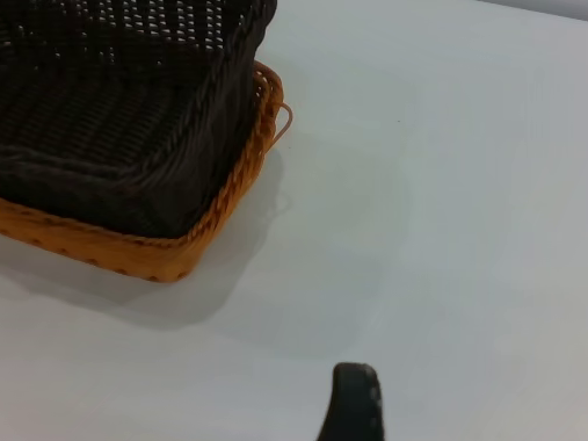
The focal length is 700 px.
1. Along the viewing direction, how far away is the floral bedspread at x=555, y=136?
I can't tell, because I don't see any floral bedspread.
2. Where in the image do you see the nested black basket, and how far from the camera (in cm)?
x=92, y=86, 63.9cm
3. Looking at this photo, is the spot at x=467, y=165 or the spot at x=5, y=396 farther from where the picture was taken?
The spot at x=467, y=165.
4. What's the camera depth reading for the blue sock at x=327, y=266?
This image doesn't seem to have a blue sock in it.
